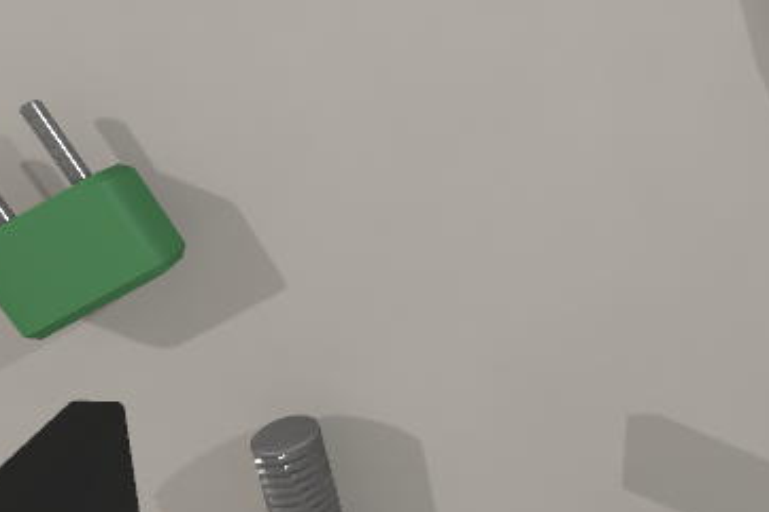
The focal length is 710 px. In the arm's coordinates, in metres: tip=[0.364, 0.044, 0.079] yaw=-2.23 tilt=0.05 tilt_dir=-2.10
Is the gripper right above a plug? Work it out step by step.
Plug: at (66, 236)
Spot straight below the gripper: (464, 289)
Offset right in the picture: about -0.079 m
Offset up in the picture: about 0.019 m
Picture right, in the arm's axes = (cos(yaw), sin(yaw)) = (cos(-2.23), sin(-2.23)) = (-0.612, -0.790)
Picture up, in the arm's axes = (-sin(yaw), cos(yaw)) = (0.790, -0.612)
Move = offset right * picture right + offset up * picture up = -0.079 * (-0.612, -0.790) + 0.019 * (0.790, -0.612) = (0.063, 0.051) m
New position = tip + move = (0.364, 0.044) + (0.063, 0.051) = (0.427, 0.095) m
Distance to move = sqrt(0.063^2 + 0.051^2) = 0.081 m
Lined up (within 0.02 m)? 0.081 >= 0.02, so no
